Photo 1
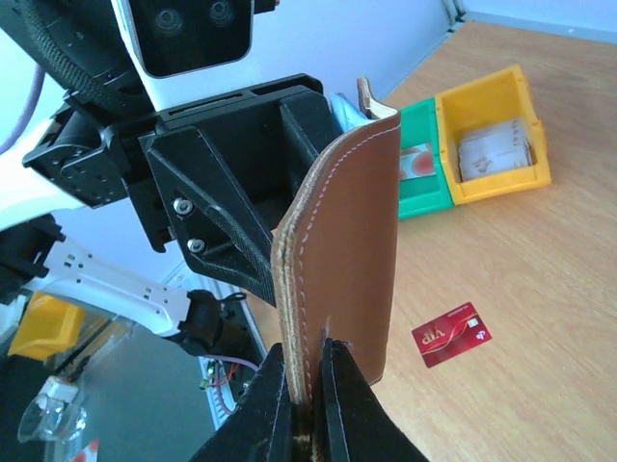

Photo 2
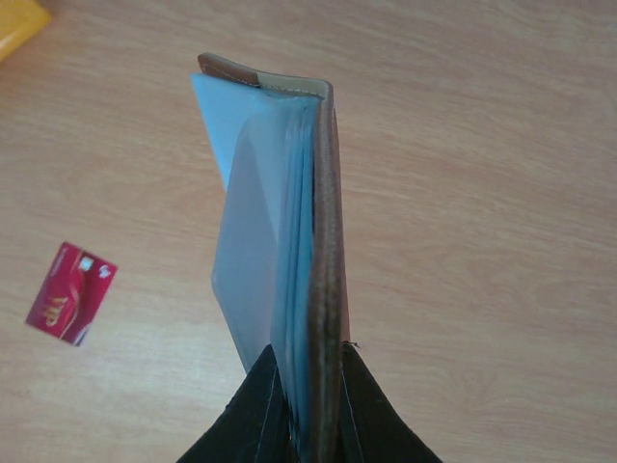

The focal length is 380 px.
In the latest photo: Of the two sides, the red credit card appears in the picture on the left.
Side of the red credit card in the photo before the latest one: right.
